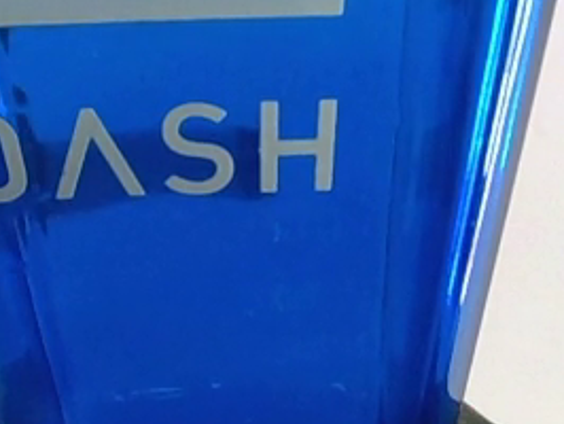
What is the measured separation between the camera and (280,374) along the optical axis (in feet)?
0.291

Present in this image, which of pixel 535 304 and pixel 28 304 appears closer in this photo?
pixel 28 304

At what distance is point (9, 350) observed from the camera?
0.084 m

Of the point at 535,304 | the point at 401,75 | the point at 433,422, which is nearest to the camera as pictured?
the point at 401,75

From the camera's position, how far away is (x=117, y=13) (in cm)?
6.7

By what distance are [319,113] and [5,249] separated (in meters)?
0.032

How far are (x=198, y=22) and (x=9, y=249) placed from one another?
0.093ft

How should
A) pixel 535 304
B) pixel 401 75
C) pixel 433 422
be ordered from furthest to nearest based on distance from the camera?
1. pixel 535 304
2. pixel 433 422
3. pixel 401 75

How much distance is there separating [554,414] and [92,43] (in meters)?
0.449

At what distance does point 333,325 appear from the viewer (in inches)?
3.35

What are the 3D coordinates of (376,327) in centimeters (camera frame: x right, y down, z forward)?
(1.0, 1.2, 8.6)

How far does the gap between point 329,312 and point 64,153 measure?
0.031m

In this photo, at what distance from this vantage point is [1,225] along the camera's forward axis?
0.251ft

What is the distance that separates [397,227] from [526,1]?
0.023 meters

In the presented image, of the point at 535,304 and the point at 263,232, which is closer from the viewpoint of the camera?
the point at 263,232

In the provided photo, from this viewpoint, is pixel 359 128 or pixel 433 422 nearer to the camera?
pixel 359 128

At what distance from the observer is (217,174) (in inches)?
2.97

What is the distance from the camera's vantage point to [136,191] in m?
0.076

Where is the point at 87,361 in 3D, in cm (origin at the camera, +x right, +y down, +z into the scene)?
(-2.0, 1.6, 8.6)

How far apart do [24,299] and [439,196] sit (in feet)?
0.136

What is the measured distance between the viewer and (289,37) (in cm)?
6.9

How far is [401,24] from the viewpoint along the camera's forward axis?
0.069m

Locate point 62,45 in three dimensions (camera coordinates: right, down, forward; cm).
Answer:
(-1.8, -1.4, 6.8)
